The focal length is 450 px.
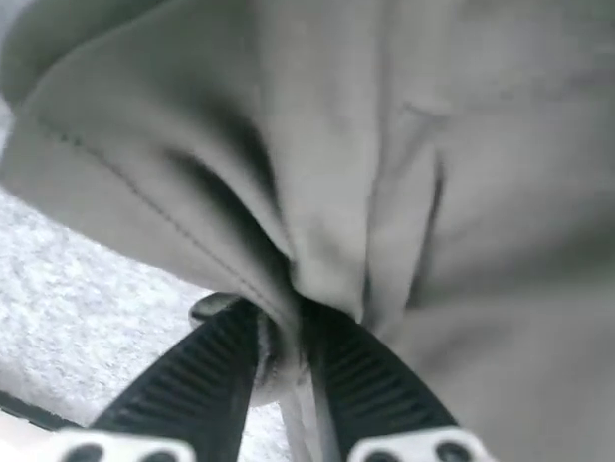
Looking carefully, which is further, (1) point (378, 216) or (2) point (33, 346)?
(2) point (33, 346)

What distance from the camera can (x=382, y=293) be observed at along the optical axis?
132 mm

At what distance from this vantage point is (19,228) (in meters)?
0.14

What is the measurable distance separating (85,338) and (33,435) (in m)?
0.10

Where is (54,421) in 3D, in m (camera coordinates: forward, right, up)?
(0.223, -0.125, -0.094)

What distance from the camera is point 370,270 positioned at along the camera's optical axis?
0.13 metres

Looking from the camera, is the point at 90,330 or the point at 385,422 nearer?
the point at 385,422

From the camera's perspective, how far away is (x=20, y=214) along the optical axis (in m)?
0.14

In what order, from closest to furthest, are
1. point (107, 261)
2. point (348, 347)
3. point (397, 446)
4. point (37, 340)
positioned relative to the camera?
point (397, 446) → point (348, 347) → point (107, 261) → point (37, 340)

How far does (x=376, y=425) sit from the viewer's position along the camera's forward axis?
84mm

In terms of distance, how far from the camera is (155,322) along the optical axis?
16.3 centimetres

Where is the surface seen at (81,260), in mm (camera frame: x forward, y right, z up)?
(148, -74, -10)

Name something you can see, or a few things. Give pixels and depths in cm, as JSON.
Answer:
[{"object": "olive shirt", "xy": [468, 137], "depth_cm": 10.7}]

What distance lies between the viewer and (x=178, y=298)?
153 mm

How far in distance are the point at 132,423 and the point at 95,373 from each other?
12.8cm

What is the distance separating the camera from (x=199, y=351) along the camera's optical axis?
3.97 inches

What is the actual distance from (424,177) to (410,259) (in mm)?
25

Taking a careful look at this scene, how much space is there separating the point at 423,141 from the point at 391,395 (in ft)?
0.19
